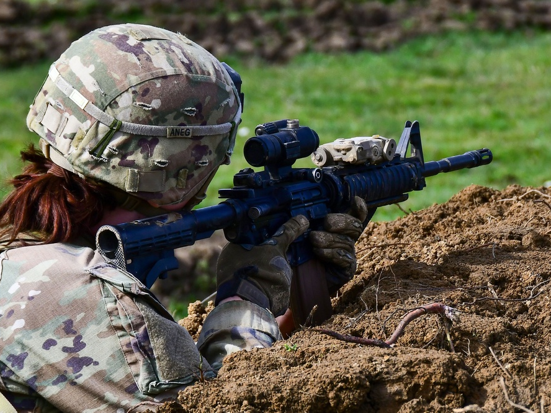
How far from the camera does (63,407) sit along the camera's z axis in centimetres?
561

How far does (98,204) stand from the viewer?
6.48 metres

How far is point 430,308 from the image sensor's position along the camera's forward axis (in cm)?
637

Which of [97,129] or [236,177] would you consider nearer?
[97,129]

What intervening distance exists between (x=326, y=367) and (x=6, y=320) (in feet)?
3.74

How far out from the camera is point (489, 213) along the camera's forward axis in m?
10.8

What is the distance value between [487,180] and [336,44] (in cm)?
1507

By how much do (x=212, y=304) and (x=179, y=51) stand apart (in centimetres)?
349

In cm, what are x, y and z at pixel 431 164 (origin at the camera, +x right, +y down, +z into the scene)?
(98, -27, 1005)

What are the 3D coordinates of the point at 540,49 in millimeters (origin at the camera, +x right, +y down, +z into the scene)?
(5020, -2984, 30243)

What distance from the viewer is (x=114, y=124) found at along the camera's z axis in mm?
6292

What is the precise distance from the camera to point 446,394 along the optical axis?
18.3 ft

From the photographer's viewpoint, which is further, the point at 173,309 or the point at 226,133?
the point at 173,309

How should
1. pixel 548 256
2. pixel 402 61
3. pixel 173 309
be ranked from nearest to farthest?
pixel 548 256, pixel 173 309, pixel 402 61

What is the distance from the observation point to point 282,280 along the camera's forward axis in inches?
288

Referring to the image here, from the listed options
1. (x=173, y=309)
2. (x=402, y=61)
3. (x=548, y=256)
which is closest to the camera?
(x=548, y=256)

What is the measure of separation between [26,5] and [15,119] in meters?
12.5

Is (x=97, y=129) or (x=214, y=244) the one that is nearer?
(x=97, y=129)

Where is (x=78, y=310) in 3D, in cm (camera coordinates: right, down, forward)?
(-69, 36, 560)

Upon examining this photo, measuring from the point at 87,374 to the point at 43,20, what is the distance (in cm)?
3227

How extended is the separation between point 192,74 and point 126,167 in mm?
496

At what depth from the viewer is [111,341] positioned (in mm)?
5565

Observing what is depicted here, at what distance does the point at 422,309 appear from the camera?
6357 millimetres
